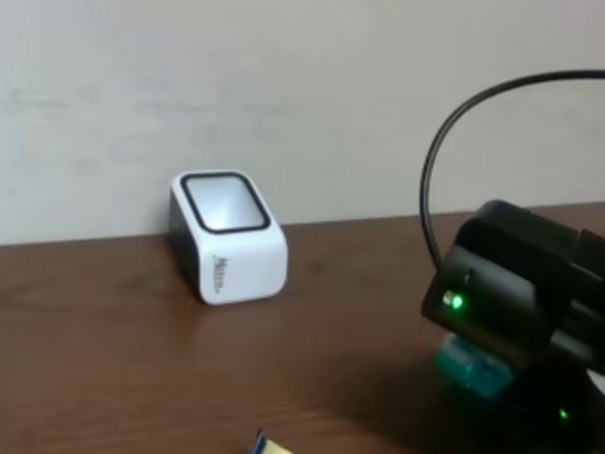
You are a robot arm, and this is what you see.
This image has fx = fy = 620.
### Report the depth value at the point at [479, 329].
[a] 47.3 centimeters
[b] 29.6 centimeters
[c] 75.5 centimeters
b

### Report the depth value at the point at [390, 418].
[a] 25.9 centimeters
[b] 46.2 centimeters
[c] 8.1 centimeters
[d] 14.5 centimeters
b

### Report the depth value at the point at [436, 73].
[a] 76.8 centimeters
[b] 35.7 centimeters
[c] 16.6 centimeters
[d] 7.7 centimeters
a

